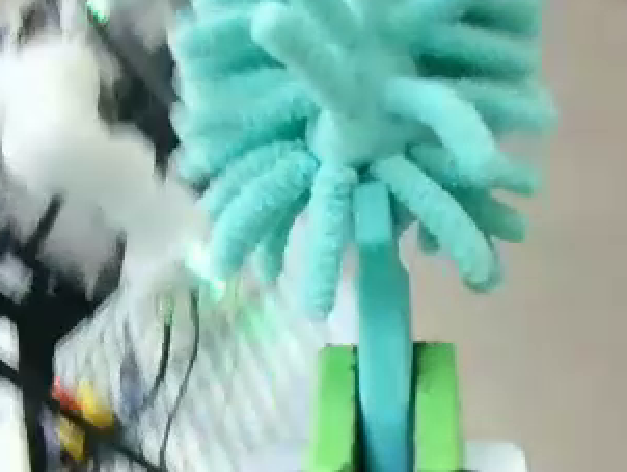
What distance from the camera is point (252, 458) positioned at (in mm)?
868

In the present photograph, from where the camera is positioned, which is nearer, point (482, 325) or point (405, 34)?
point (405, 34)

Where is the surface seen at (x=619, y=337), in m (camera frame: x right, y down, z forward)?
(0.235, 0.081, 0.545)

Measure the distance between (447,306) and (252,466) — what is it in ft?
1.131

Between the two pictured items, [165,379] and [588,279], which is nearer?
[588,279]

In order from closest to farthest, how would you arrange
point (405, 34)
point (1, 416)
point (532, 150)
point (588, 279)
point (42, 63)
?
point (405, 34), point (588, 279), point (532, 150), point (42, 63), point (1, 416)

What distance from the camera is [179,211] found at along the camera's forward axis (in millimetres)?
1036

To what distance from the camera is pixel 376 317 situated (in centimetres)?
12.2

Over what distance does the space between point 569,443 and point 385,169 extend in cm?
47.2

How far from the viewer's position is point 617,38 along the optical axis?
736 millimetres

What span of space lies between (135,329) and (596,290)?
2.482ft

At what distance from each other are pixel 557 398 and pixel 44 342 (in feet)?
6.890

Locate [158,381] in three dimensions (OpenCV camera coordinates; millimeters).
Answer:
(-220, 206, 1044)

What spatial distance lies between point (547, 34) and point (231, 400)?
595mm

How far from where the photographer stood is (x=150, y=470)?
0.752m

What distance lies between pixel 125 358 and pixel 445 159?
42.03 inches

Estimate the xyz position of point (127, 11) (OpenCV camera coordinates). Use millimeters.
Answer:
(-614, -719, 2331)

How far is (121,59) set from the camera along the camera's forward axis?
2.391 meters

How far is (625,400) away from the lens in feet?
1.684

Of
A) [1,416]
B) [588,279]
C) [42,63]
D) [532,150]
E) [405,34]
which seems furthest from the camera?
[1,416]

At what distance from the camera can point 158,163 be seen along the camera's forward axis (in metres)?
1.019

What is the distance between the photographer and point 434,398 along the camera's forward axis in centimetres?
12.2

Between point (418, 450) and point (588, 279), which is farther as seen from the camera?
point (588, 279)
